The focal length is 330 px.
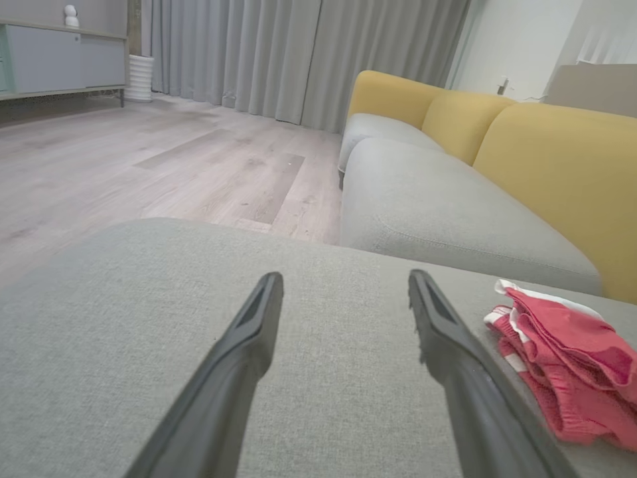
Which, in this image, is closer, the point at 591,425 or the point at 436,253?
the point at 591,425

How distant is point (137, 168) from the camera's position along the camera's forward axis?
159.4 centimetres

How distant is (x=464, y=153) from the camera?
1.69 meters

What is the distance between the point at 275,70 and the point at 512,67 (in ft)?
7.79

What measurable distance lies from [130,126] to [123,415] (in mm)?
2469

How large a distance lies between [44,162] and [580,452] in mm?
1912

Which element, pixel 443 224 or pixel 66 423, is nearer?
pixel 66 423

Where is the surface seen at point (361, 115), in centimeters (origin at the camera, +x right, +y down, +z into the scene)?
(33.1, -93.2, 247.3)

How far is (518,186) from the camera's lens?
1162 mm

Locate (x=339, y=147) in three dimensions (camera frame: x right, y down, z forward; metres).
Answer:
(0.196, -0.842, 3.024)

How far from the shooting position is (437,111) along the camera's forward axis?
237.2cm

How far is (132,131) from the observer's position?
2123 millimetres

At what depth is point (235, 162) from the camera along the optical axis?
197.0 cm

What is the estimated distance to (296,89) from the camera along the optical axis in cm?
361.1

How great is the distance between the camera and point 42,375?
21.7 cm

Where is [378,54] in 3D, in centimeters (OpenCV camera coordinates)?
(63.1, -193.2, 341.2)

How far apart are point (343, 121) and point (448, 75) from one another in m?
1.23

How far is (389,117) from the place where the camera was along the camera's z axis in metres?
2.77

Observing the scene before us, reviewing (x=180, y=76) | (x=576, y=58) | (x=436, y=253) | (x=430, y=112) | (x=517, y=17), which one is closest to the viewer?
(x=436, y=253)

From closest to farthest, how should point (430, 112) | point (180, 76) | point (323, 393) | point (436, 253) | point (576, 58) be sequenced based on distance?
1. point (323, 393)
2. point (436, 253)
3. point (576, 58)
4. point (430, 112)
5. point (180, 76)

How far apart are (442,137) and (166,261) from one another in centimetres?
212.4

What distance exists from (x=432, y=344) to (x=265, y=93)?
3.95 m

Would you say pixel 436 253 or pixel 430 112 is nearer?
pixel 436 253
